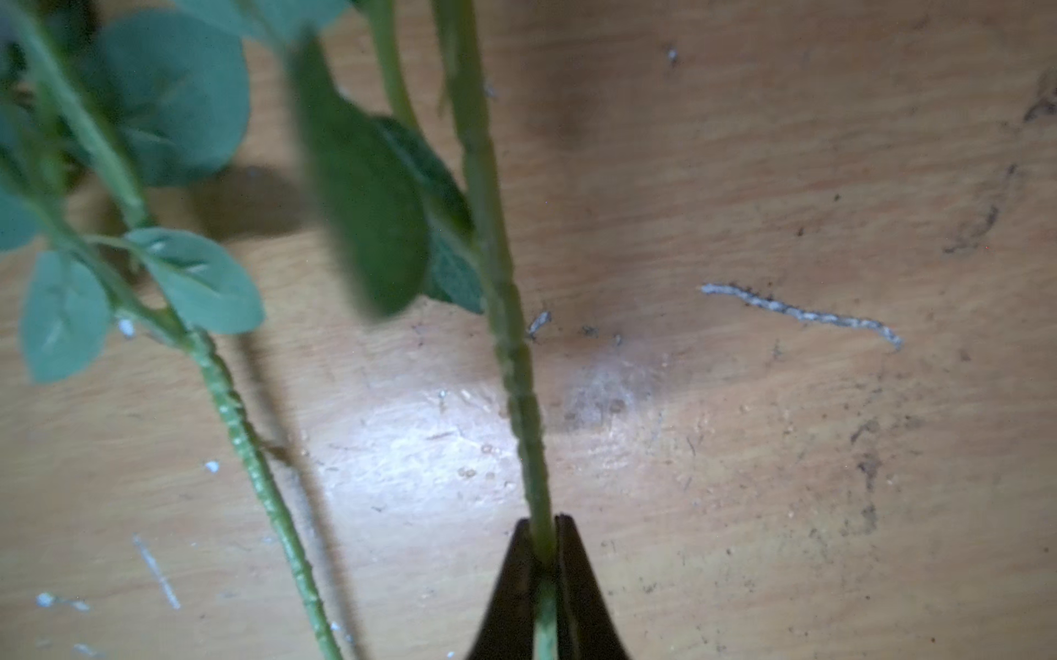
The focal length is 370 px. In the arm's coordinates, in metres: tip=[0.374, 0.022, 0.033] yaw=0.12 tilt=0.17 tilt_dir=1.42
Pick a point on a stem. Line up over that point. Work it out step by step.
Stem: at (203, 351)
Spot straight below the gripper: (533, 474)
Error right in the image ≈ -0.083 m
Error up in the image ≈ 0.044 m
Image right, in the arm's axes = (cos(yaw), sin(yaw)) = (cos(0.12), sin(0.12)) = (0.993, 0.120)
Image up, in the arm's axes = (-sin(yaw), cos(yaw)) = (-0.120, 0.993)
Move = error right × image right + error up × image up = -0.083 × (0.993, 0.120) + 0.044 × (-0.120, 0.993) = (-0.088, 0.034) m
New position = tip + move = (0.374, 0.022) + (-0.088, 0.034) = (0.286, 0.056) m
Length of the move = √((-0.088)² + 0.034²) = 0.094 m
Lined up before the move (within 0.02 m)? 0.094 ≥ 0.02, so no
